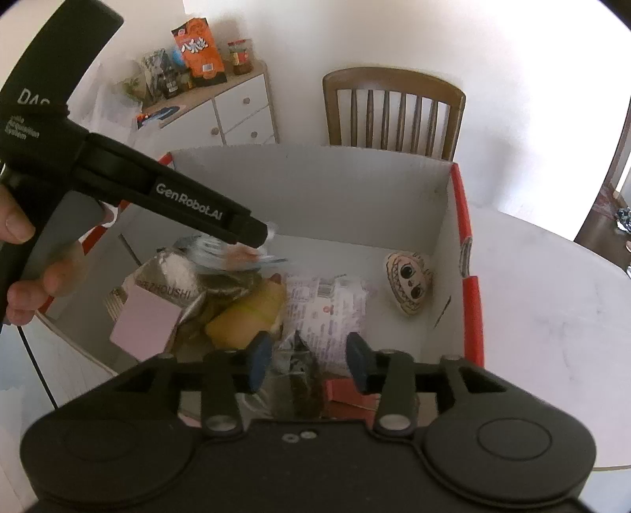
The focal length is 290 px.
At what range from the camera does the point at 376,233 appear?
10.95 inches

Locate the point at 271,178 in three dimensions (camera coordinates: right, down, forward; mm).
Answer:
(-35, -85, 265)

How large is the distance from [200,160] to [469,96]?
0.856 m

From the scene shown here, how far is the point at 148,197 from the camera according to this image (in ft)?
0.332

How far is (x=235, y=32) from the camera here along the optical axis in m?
0.806

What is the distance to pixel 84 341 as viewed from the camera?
189 mm

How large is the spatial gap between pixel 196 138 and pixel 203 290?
0.718 meters

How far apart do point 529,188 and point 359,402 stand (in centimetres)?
105.0

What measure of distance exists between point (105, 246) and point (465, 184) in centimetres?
107.6

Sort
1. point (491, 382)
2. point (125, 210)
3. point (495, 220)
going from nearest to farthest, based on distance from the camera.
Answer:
point (491, 382), point (125, 210), point (495, 220)

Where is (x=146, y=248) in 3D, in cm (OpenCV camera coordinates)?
(-16.2, -2.2, 26.2)

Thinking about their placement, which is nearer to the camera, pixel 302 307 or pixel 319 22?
pixel 302 307

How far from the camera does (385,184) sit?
0.235 meters

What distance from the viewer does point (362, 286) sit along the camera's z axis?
22.1cm

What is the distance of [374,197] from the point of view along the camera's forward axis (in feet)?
0.813

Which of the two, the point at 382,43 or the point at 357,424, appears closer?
the point at 357,424

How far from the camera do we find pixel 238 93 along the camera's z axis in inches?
32.46

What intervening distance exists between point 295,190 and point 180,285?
140 mm

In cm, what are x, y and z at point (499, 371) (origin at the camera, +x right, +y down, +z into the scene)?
(15.8, 8.4, 19.7)

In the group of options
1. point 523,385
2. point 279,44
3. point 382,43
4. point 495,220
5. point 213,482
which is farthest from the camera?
point 279,44

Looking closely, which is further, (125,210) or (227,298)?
(125,210)

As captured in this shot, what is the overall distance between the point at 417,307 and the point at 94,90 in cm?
63.6

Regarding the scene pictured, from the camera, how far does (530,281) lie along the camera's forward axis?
247 mm
